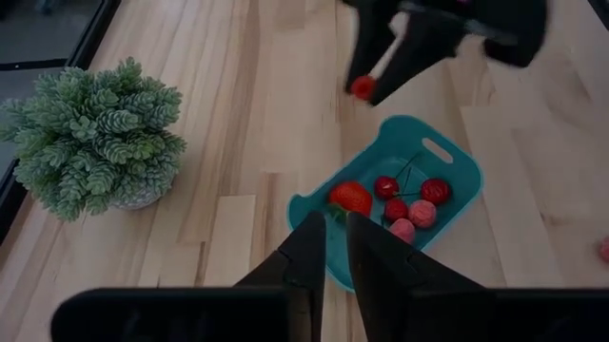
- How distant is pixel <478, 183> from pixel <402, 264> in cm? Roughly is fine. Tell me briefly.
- Estimated: 22 cm.
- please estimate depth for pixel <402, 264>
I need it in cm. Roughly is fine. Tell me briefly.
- Estimated at 7 cm.
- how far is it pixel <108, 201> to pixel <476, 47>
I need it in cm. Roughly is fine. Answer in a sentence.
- The distance is about 45 cm.
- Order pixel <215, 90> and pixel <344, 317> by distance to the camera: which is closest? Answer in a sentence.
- The closer one is pixel <344, 317>.
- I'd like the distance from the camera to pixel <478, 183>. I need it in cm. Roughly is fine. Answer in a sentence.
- I'd estimate 26 cm.
